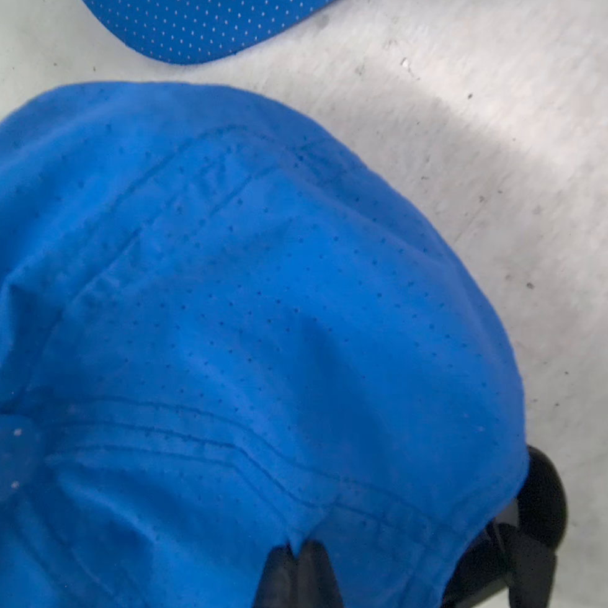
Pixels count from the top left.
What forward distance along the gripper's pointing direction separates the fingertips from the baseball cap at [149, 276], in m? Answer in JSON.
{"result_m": 0.021}
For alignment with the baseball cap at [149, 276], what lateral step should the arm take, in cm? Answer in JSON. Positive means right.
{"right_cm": -3.2}
